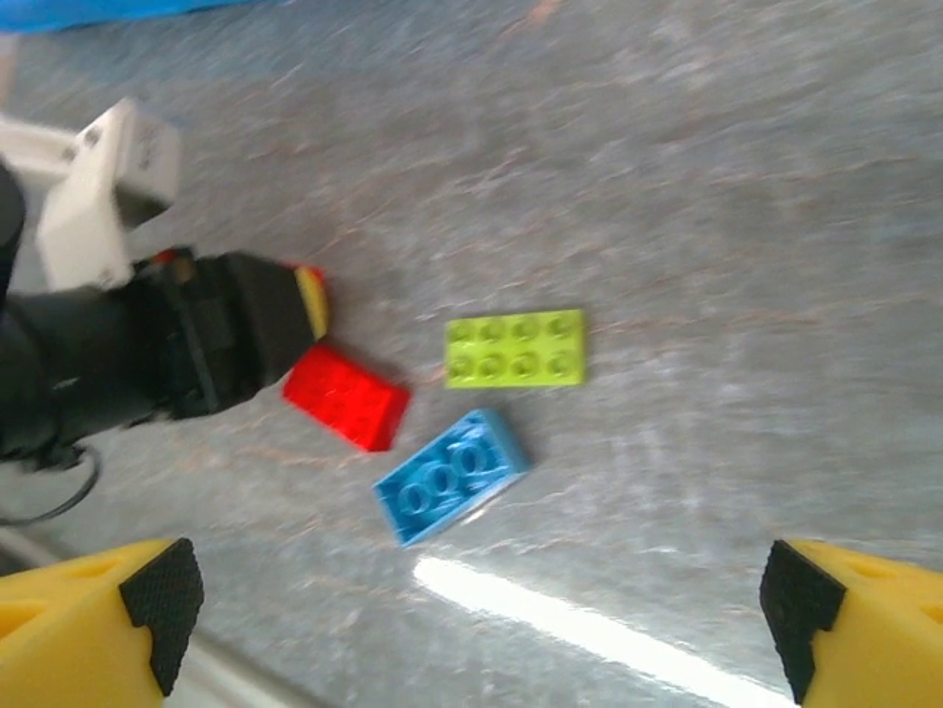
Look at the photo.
Input: Toward the lime brick at (528, 350), does the light blue lego at (476, 457) need to move up or down in the image?
Output: up
Input: Is the lime brick at (528, 350) over 0.7 in wide? Reply YES or NO.
Output: YES
Input: Is the width of the light blue lego at (476, 457) too great for fingers that open to 3 in? Reply YES or NO.
Output: NO
